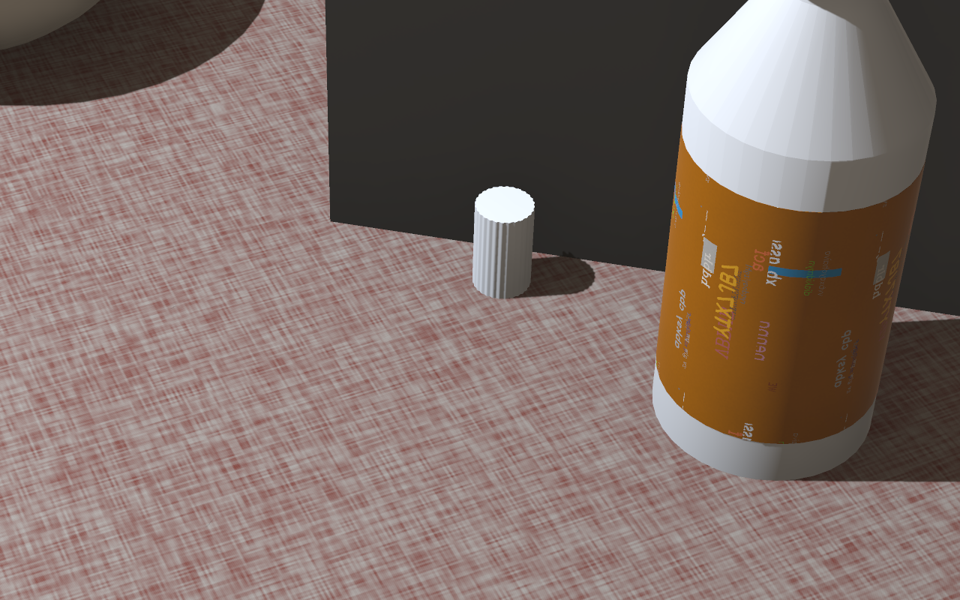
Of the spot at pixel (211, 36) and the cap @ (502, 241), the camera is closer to the cap @ (502, 241).
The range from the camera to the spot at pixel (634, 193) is 0.665 m.
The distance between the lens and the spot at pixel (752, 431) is 0.600 m.
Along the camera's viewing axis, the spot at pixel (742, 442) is 0.603 m out.
